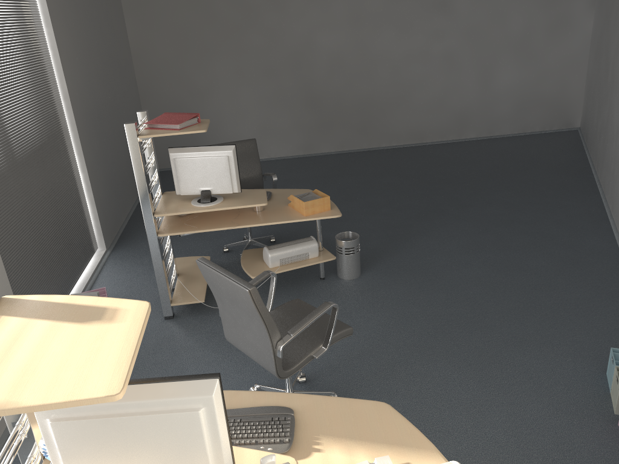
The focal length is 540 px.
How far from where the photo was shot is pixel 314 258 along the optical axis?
4451 millimetres

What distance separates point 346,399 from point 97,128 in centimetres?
459

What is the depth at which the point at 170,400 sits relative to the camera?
1443 millimetres

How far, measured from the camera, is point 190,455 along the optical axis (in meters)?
1.50

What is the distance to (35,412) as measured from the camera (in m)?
1.45

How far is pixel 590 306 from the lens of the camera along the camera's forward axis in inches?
158

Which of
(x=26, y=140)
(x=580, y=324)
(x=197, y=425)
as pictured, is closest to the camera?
(x=197, y=425)

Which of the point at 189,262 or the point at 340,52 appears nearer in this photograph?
the point at 189,262

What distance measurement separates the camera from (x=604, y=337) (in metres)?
3.64

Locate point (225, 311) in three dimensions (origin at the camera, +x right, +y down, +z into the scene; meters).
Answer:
(-0.46, 0.43, 2.91)

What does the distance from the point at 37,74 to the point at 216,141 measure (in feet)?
13.1

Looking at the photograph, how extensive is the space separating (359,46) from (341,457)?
7.12 m

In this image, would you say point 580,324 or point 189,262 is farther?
point 189,262

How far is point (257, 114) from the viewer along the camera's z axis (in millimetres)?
8243

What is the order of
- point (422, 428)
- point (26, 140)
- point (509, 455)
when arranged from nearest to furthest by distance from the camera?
point (509, 455) → point (422, 428) → point (26, 140)

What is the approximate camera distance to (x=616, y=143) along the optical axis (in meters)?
5.56

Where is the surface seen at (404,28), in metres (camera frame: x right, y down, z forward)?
(1.41, -3.04, 8.01)

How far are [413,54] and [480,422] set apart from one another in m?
6.42

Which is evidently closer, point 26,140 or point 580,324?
point 580,324

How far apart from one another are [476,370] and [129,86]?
6.06 metres

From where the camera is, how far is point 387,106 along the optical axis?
8.43m

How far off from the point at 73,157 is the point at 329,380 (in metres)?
3.31

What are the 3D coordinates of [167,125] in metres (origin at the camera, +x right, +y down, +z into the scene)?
(-1.02, -0.77, 3.85)
